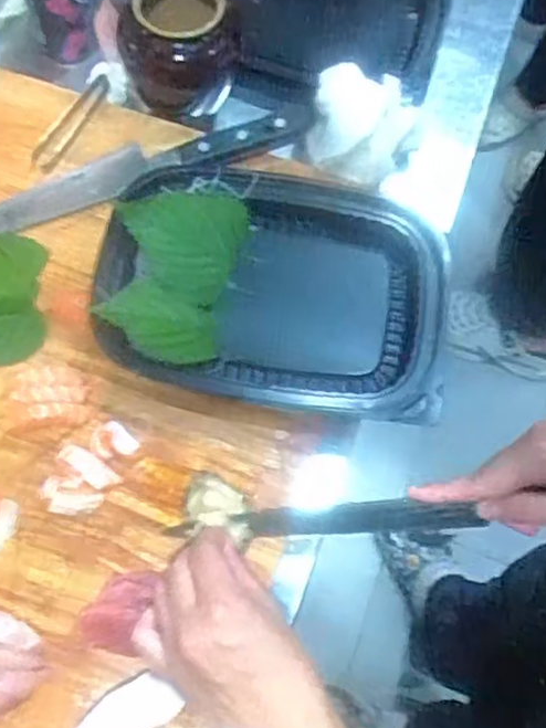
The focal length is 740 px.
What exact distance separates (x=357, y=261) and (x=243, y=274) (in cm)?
8.8

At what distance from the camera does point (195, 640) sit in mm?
401

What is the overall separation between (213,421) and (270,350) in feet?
0.221

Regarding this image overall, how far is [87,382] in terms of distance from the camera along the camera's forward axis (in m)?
0.523

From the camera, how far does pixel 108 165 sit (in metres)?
0.573

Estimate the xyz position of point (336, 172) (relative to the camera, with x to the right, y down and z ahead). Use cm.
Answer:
(5.1, -15.6, 60.4)

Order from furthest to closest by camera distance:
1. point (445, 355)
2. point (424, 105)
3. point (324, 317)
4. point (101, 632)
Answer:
point (445, 355) > point (424, 105) > point (324, 317) > point (101, 632)

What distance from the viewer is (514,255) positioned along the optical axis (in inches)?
58.78

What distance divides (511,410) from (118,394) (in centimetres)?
114.1

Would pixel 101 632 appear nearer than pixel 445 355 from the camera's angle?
Yes

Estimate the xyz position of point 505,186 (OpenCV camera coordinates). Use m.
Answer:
(0.460, -0.354, 1.494)

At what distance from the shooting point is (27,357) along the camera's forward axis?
52.8 centimetres

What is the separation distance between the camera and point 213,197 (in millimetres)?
556

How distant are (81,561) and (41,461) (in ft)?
0.247

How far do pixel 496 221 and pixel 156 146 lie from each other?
40.44 inches

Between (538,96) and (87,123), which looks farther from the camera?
(538,96)

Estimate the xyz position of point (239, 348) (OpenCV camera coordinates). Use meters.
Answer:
(-0.025, -0.011, 0.538)

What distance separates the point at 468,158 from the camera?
0.712 meters

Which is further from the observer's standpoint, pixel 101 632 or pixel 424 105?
pixel 424 105

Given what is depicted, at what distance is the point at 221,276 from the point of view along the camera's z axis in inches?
21.63

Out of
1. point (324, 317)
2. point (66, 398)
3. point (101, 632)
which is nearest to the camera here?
point (101, 632)

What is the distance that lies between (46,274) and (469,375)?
107.5 cm

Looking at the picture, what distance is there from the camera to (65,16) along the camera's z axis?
611 mm
